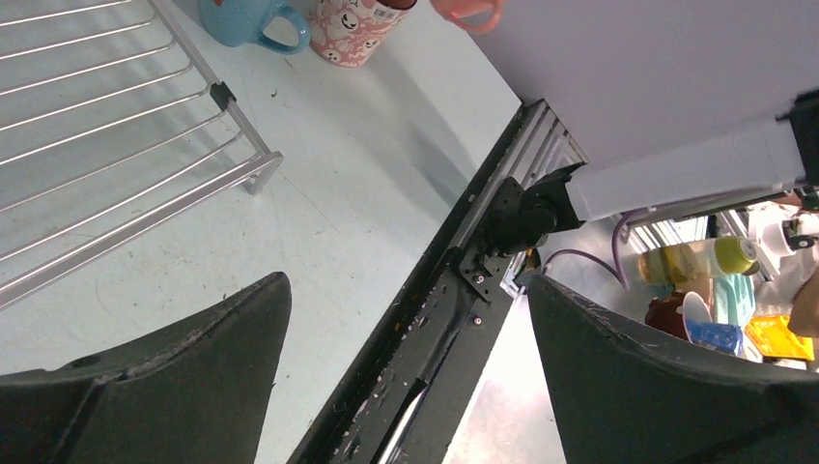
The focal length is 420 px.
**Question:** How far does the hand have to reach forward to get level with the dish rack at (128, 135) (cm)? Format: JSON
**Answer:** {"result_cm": 21.7}

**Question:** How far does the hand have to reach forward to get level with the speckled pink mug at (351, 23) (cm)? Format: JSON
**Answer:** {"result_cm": 37.6}

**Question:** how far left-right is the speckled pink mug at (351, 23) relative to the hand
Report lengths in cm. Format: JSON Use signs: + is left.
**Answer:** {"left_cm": 6.2}

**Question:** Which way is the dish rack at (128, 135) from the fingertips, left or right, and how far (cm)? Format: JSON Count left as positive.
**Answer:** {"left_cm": 24.7}

